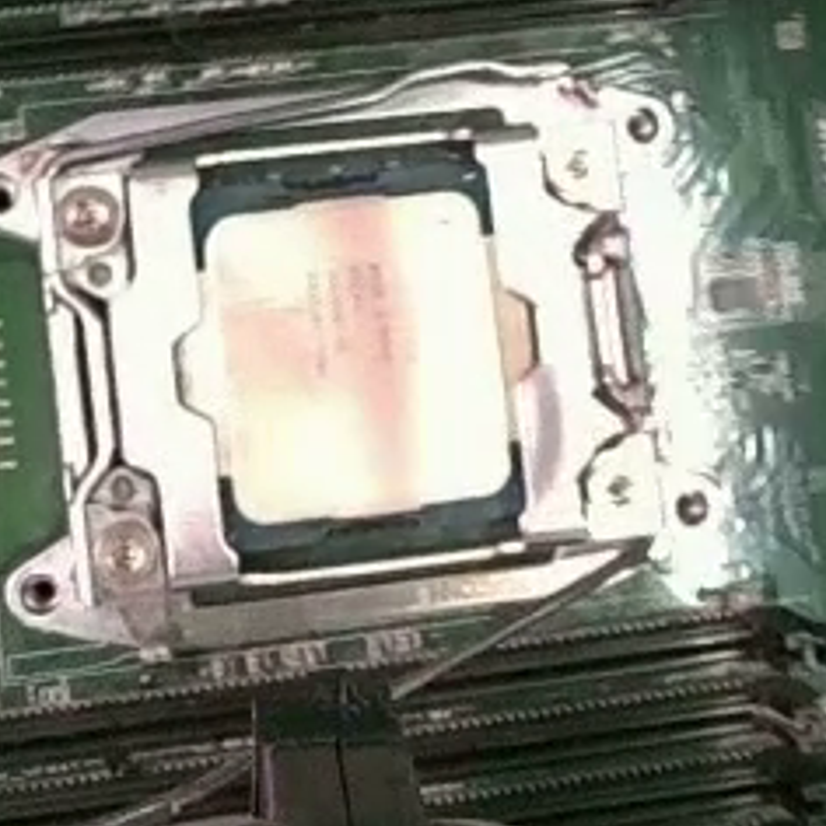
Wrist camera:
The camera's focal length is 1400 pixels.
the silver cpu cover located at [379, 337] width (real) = 8 cm
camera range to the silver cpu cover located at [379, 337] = 19 cm
